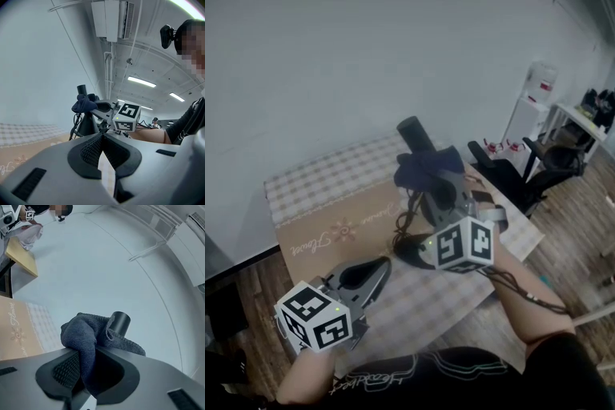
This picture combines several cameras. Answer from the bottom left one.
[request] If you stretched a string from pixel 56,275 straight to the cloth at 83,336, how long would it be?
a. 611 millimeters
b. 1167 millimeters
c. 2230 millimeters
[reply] b. 1167 millimeters
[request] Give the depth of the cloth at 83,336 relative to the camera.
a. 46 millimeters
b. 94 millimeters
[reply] b. 94 millimeters
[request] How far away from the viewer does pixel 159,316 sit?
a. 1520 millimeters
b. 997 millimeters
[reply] b. 997 millimeters
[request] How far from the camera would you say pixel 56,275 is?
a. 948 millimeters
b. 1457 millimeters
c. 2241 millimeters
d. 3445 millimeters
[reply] a. 948 millimeters
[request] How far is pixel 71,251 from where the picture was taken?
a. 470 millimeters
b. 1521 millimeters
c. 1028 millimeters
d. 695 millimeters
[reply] c. 1028 millimeters
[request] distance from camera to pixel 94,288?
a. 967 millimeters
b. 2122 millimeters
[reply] a. 967 millimeters
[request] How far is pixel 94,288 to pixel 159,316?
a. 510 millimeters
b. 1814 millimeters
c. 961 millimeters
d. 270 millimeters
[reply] c. 961 millimeters
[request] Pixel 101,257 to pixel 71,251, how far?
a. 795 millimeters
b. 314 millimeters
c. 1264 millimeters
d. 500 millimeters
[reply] d. 500 millimeters
